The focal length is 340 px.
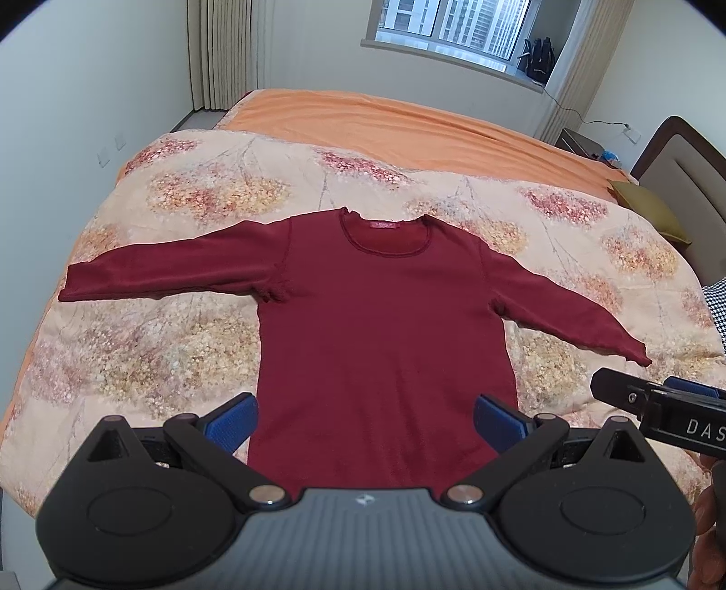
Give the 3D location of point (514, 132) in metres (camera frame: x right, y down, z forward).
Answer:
(0.729, -0.805, 1.404)

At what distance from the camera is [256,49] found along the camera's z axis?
190.8 centimetres

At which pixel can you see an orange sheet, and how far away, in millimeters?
(386, 118), 1222 millimeters

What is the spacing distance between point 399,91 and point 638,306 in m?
2.322

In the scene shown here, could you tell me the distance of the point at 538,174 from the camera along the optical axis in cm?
118.4

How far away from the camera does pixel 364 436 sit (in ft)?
1.364

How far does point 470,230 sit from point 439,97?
2.196 meters

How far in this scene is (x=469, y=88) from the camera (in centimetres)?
222.9

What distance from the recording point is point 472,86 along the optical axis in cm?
221.2

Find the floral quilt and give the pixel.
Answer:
[181, 363]

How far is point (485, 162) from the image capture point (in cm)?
113.7

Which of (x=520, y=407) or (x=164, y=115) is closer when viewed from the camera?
(x=520, y=407)

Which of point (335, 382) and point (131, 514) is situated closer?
point (131, 514)

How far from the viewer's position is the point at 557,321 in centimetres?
57.9

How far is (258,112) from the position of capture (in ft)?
3.689

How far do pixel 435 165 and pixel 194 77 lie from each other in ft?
7.097

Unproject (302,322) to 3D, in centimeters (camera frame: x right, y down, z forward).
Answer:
(-9.1, 4.0, 50.7)

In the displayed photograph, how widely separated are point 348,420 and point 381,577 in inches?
16.05

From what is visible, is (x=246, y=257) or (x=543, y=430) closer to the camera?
(x=543, y=430)
